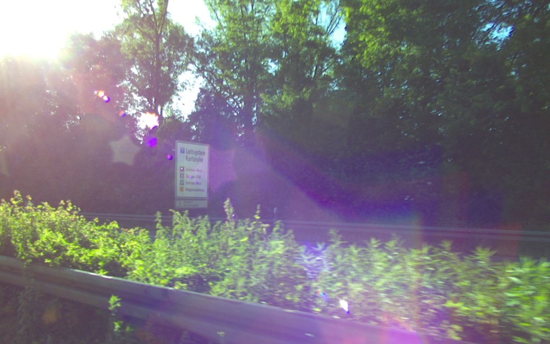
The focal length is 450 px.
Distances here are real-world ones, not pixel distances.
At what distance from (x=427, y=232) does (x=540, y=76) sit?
7.60 m

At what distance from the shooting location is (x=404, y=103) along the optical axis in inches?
894

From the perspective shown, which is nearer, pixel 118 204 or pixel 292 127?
pixel 292 127

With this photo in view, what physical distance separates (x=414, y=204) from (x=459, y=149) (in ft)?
8.63

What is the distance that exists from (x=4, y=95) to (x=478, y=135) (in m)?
38.7

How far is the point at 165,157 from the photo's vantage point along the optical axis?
26278 millimetres

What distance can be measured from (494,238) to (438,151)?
17.8 feet

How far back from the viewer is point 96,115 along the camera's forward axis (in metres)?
41.1

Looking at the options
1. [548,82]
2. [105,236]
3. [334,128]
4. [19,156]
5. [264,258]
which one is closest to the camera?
[105,236]

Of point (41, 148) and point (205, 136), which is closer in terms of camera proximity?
point (205, 136)

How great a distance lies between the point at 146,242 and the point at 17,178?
40182 mm

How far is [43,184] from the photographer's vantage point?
35.6 metres

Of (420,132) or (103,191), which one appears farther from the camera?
(103,191)

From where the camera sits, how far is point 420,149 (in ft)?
65.8

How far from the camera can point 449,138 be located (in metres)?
18.8

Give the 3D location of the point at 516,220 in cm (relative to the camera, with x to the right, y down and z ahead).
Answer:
(857, 170, 1756)

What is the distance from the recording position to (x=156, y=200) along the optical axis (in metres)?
27.4

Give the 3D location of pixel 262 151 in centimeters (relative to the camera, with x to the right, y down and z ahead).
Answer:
(-72, -107, 2463)

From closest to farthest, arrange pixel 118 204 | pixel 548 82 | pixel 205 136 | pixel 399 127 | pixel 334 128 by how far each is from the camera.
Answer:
pixel 548 82 → pixel 399 127 → pixel 334 128 → pixel 205 136 → pixel 118 204

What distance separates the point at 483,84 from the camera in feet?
61.5

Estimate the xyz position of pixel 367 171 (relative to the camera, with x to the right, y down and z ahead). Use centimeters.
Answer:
(400, 1, 2079)

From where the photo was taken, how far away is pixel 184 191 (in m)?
23.7

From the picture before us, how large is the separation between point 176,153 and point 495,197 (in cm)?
1444
